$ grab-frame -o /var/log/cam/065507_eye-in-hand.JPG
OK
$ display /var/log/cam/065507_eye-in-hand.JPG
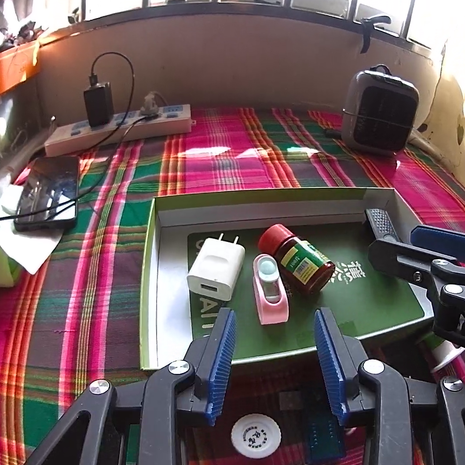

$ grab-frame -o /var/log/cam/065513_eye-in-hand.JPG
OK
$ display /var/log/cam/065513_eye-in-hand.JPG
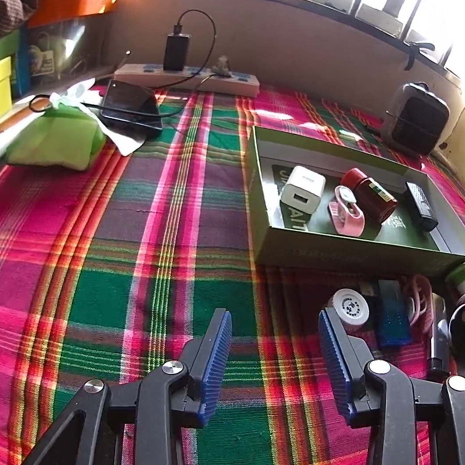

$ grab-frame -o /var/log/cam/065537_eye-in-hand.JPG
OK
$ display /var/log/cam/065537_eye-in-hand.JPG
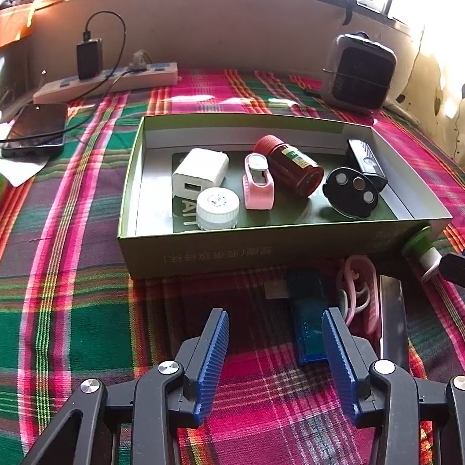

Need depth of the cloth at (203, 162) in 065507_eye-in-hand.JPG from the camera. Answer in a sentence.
The distance between the lens and the cloth at (203, 162) in 065507_eye-in-hand.JPG is 31.6 cm.

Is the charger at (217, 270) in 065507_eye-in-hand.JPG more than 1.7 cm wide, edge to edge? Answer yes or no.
Yes.

